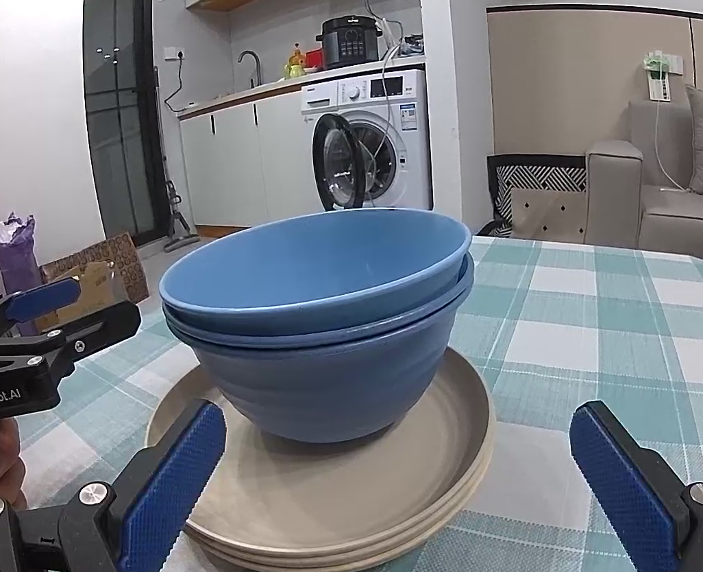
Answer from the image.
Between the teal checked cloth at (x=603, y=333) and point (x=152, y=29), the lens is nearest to the teal checked cloth at (x=603, y=333).
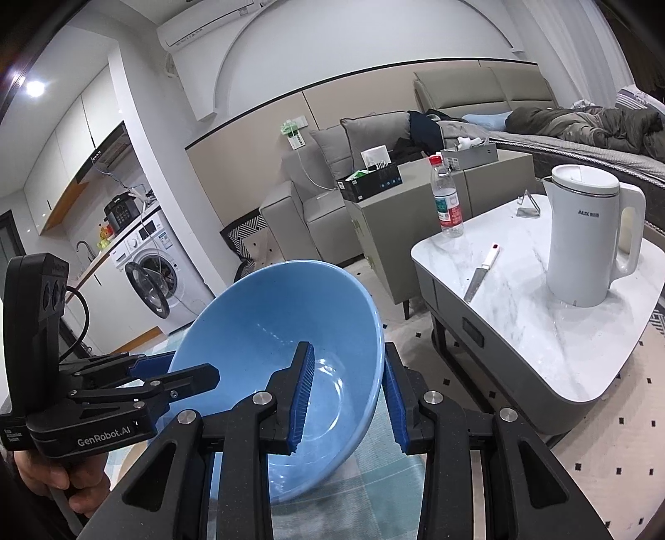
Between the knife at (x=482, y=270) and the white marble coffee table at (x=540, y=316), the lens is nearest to the white marble coffee table.
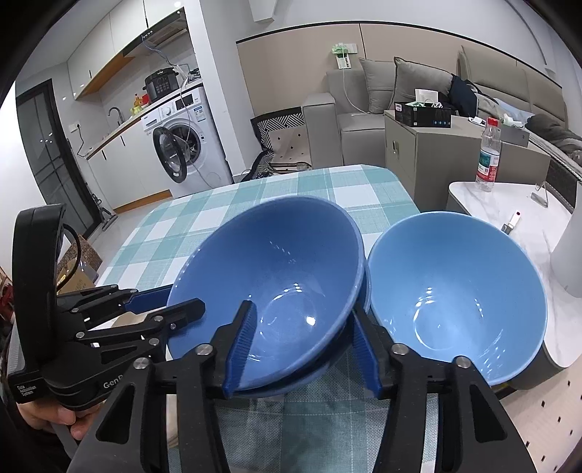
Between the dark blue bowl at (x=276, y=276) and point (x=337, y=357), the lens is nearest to point (x=337, y=357).
